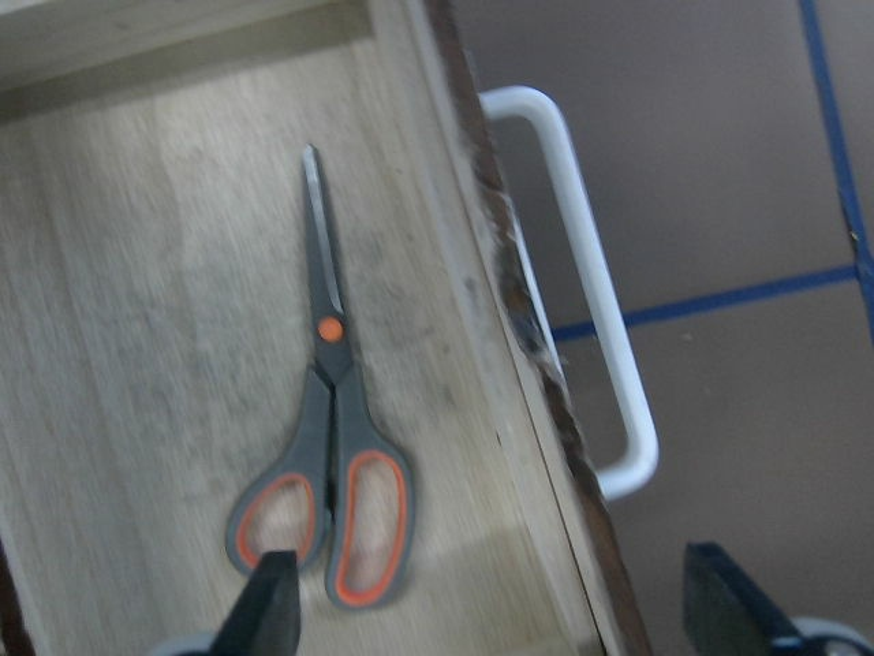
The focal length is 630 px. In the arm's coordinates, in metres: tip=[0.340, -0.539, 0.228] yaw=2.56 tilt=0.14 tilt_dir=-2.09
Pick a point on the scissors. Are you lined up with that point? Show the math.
Scissors: at (337, 438)
Spot straight below the gripper: (472, 470)
Offset right in the picture ≈ -0.057 m
Offset up in the picture ≈ 0.018 m
Picture right, in the arm's axes = (cos(yaw), sin(yaw)) = (cos(2.56), sin(2.56)) = (-0.836, 0.549)
Picture up, in the arm's axes = (-sin(yaw), cos(yaw)) = (-0.549, -0.836)
Move = offset right * picture right + offset up * picture up = -0.057 * (-0.836, 0.549) + 0.018 * (-0.549, -0.836) = (0.038, -0.046) m
Goal = tip + move = (0.340, -0.539) + (0.038, -0.046) = (0.378, -0.585) m
Length of the move = sqrt(0.038^2 + (-0.046)^2) = 0.060 m
Lined up (within 0.02 m)? 0.060 >= 0.02, so no
